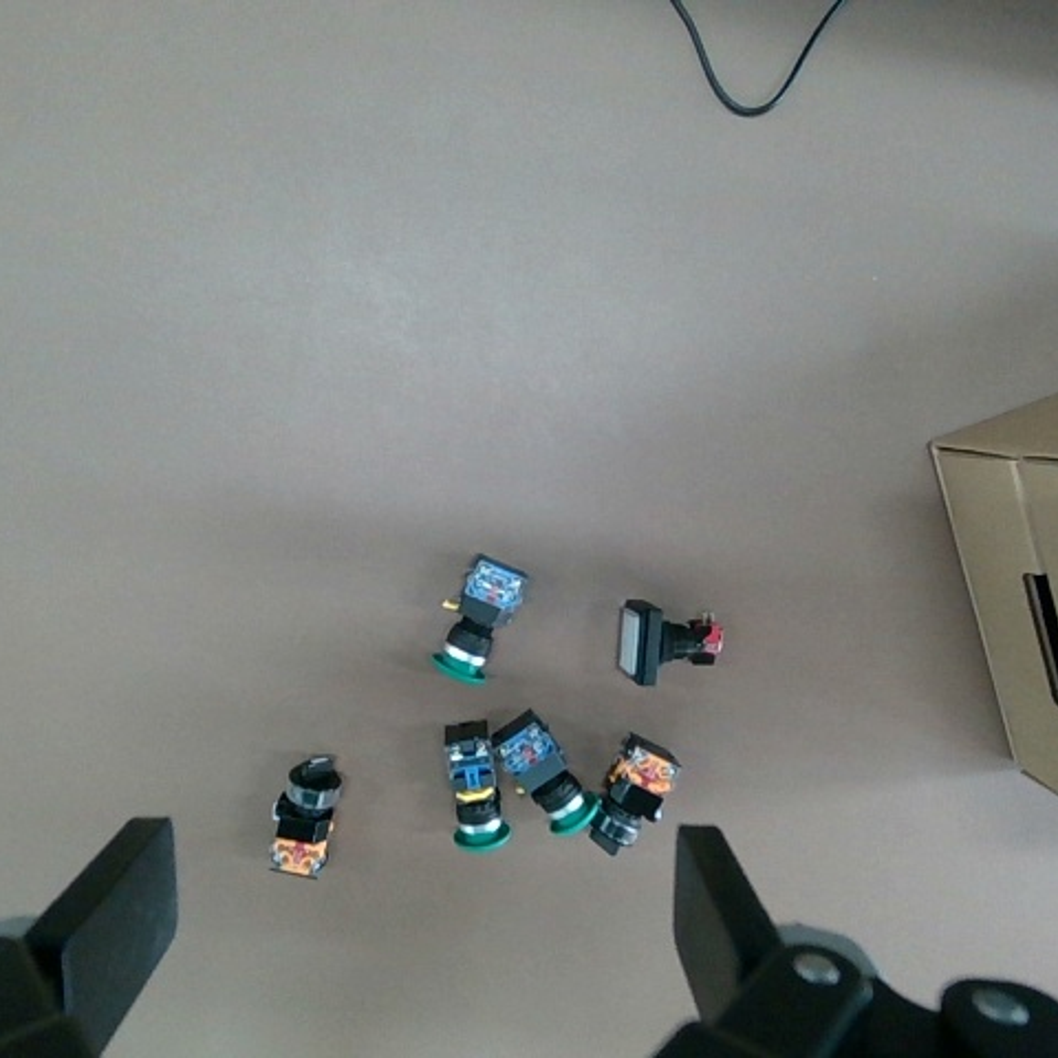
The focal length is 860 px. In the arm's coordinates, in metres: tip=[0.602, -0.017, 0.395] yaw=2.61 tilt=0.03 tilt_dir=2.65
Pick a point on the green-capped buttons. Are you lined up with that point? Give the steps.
Green-capped buttons: pixel (519, 772)
Where the gripper would land: (447, 554)
Gap right in the picture ≈ 0.044 m
Gap up in the picture ≈ -0.140 m
Picture right, in the arm's axes = (cos(yaw), sin(yaw)) = (cos(2.61), sin(2.61)) = (-0.862, 0.507)
Picture up, in the arm's axes = (-sin(yaw), cos(yaw)) = (-0.507, -0.862)
Move = gap right · picture right + gap up · picture up = 0.044 · (-0.862, 0.507) + (-0.140) · (-0.507, -0.862) = (0.033, 0.143) m
Goal = tip + move = (0.602, -0.017) + (0.033, 0.143) = (0.635, 0.126) m
Length of the move = √(0.033² + 0.143²) = 0.147 m
Lined up (within 0.02 m)? 0.147 ≥ 0.02, so no
